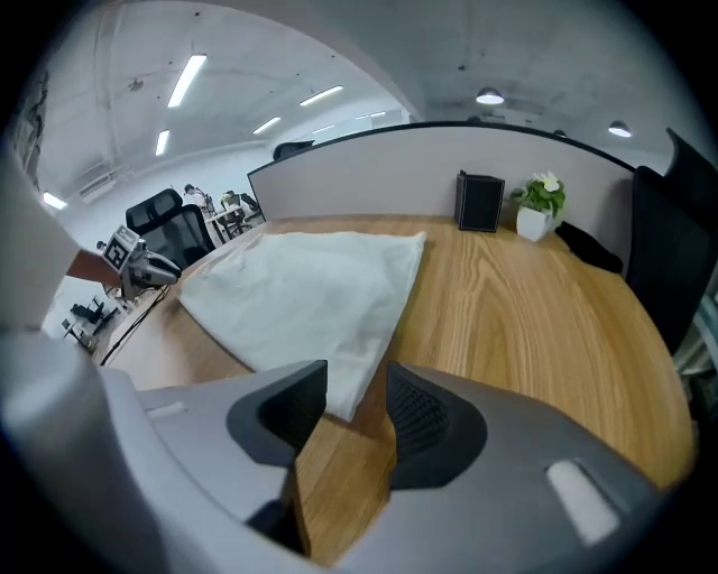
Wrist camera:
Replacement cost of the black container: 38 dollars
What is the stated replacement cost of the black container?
The stated replacement cost of the black container is 38 dollars.
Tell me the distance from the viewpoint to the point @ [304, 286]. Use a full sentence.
Along the camera's viewing axis, the point @ [304, 286] is 24.4 cm out.
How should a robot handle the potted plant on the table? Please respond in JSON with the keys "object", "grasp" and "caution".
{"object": "potted plant", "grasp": "hold the white pot firmly by its sides", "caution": "keep it upright and avoid squeezing the leaves or flower"}
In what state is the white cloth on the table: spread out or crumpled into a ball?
Spread out, mostly flat
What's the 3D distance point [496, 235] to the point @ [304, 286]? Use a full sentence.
Measured point to point, point [496, 235] and the point @ [304, 286] are 39.5 cm apart.
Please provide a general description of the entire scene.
The photo shows a wooden table in an office-like space, viewed through a wide-angle lens above a pair of gripper jaws. A white cloth lies on the table, with a black container and a small potted plant towards the back near a low partition. Office chairs and lit ceiling lamps are visible in the surroundings.
